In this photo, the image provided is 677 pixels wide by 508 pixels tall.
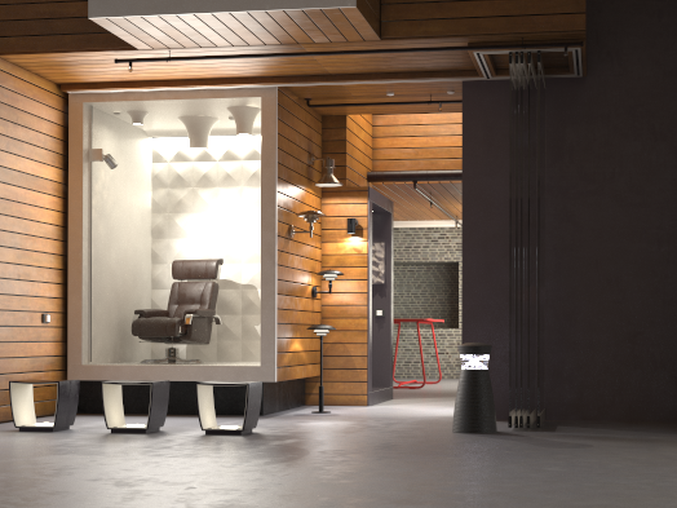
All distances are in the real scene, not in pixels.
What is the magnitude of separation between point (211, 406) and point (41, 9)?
360 centimetres

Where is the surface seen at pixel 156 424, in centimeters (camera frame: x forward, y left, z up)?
(888, 140, -132)

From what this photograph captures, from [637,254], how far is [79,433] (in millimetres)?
4913

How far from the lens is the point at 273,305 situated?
34.3ft

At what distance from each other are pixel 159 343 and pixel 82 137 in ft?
8.41

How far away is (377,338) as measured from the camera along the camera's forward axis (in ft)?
43.6

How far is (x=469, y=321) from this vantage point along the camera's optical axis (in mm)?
10188

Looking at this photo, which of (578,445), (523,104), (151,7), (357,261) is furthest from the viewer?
(357,261)

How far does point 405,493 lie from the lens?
5.38 meters

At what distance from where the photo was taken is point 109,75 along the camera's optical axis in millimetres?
10516

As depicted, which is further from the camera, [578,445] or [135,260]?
[135,260]

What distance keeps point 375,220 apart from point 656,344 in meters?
4.43

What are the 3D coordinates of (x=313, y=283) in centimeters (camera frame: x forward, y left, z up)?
(1181, 25, -31)

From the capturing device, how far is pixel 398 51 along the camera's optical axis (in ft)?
30.0

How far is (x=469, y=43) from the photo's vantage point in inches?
359

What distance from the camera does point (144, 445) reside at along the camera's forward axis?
7.81m

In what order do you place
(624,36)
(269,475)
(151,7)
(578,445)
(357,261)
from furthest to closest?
(357,261) → (624,36) → (151,7) → (578,445) → (269,475)

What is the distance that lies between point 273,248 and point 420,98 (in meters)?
2.18

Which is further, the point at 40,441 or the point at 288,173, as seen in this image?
the point at 288,173

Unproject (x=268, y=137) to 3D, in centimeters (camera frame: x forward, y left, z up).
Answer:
(1058, 63, 105)

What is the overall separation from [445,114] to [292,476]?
8.00 meters

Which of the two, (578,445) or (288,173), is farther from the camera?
(288,173)

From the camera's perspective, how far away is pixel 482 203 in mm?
10237
